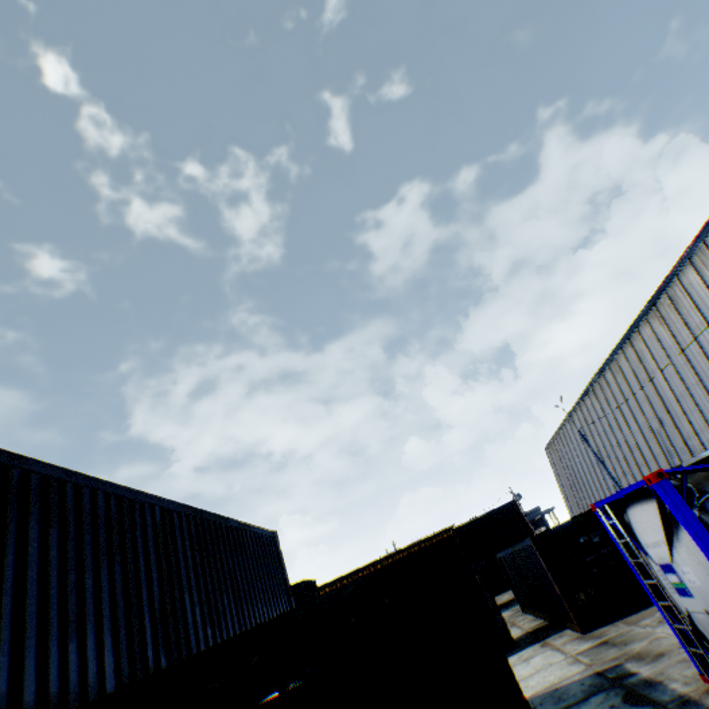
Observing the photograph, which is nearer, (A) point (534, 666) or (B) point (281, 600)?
(B) point (281, 600)

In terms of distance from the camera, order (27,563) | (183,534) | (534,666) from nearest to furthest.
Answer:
1. (27,563)
2. (183,534)
3. (534,666)

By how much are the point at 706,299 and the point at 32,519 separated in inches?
1092

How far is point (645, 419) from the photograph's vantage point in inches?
1179

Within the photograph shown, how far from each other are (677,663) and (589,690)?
185 cm

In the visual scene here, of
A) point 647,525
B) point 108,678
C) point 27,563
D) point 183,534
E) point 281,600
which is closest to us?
point 27,563

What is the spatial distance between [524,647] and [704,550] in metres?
13.0

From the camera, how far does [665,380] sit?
26639 mm

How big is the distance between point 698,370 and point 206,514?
26362mm

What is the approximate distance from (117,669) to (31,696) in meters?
1.35

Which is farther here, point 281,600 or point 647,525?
point 281,600

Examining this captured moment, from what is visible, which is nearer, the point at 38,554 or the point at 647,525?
the point at 38,554

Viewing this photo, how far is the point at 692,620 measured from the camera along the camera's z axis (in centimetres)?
702

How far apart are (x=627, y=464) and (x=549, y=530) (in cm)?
2391

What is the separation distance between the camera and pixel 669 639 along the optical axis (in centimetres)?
1003

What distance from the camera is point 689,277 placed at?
2243 cm

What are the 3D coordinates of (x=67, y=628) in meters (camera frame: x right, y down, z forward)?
(-3.28, 3.14, 5.21)

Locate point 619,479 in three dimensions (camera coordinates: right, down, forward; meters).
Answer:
(22.33, 10.37, 36.25)

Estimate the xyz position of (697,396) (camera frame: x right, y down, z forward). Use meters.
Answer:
(19.47, 2.28, 24.08)

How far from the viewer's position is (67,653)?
5.10 metres

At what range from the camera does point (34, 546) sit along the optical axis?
5.18 metres

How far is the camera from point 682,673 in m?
8.09

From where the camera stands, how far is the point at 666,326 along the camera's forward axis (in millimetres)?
25225
